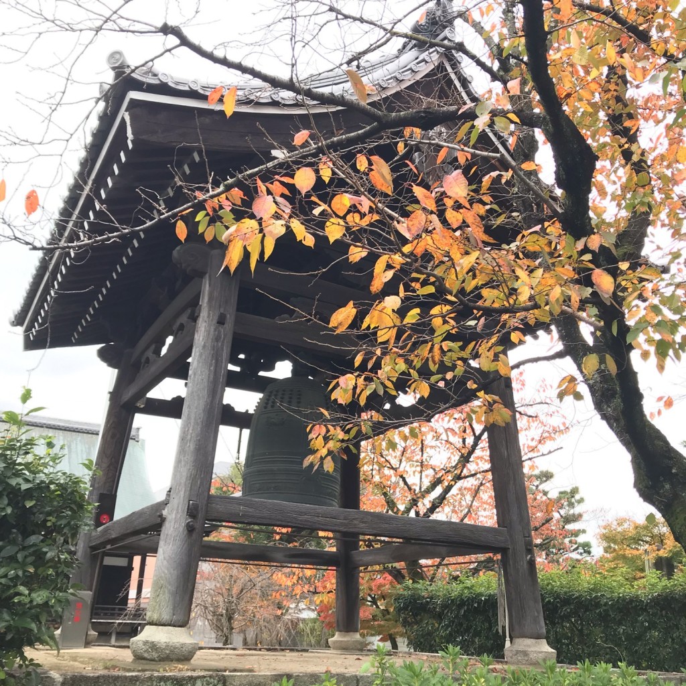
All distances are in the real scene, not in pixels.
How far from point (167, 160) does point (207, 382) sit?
5.90 ft

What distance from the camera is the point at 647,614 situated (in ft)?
24.3

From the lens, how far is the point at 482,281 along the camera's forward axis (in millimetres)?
4012

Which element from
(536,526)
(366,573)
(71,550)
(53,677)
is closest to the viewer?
(53,677)

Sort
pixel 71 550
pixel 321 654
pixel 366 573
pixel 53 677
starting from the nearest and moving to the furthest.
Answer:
pixel 53 677 < pixel 71 550 < pixel 321 654 < pixel 366 573

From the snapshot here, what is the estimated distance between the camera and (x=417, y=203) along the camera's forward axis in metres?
5.80

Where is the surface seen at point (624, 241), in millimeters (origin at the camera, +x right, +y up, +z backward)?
(2126, 766, -4508)

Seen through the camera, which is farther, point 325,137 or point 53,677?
point 325,137

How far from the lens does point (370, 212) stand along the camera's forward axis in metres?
4.80

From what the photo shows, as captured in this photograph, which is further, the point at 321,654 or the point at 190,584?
the point at 321,654

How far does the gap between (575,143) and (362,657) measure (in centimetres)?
550

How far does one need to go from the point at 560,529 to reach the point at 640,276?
51.5ft

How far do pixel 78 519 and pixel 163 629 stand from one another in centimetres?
94

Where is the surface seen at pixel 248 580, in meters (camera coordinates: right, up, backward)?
(-2.30, -5.81, -14.62)

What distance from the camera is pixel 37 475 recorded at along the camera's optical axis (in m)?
3.91

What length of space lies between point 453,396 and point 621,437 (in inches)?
62.9

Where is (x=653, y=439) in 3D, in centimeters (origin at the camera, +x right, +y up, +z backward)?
(197, -62, -380)

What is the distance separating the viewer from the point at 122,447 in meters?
7.03

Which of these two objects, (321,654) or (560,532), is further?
(560,532)

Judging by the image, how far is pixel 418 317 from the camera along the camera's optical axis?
16.4ft

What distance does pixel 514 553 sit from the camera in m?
5.50

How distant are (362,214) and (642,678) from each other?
152 inches

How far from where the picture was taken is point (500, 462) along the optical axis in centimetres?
587
